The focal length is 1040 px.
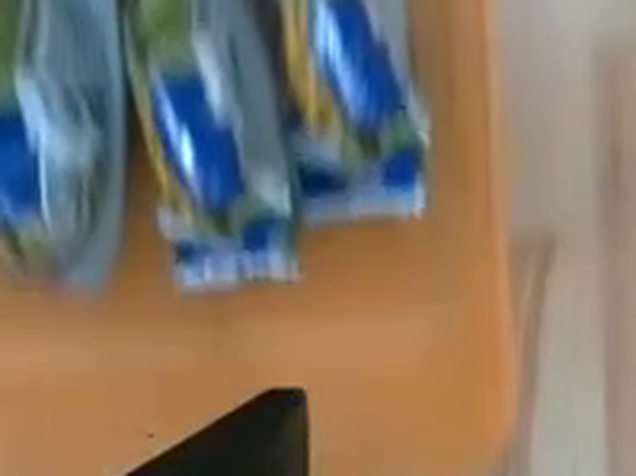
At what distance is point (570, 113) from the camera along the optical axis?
274 mm

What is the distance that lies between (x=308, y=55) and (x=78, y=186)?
6.1 centimetres

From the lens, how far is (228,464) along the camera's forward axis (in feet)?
0.286

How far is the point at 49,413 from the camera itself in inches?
11.52

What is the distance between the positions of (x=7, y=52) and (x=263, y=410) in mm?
158

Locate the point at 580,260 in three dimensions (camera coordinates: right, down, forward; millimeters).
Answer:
(73, 6, 279)

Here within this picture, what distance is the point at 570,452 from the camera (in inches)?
11.31

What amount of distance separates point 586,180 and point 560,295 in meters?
0.033

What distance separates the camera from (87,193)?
0.827ft

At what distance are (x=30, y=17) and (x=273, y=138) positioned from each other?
0.193 ft

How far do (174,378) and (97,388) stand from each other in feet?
0.067

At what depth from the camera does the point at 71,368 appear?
11.61 inches

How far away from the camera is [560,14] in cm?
27.1

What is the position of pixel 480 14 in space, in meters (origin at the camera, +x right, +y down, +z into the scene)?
(0.042, -0.057, 0.263)

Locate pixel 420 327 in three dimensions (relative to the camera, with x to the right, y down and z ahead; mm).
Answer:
(28, 24, 280)

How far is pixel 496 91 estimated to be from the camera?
270mm

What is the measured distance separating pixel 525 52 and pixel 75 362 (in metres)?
0.149

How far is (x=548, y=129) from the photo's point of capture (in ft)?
0.903
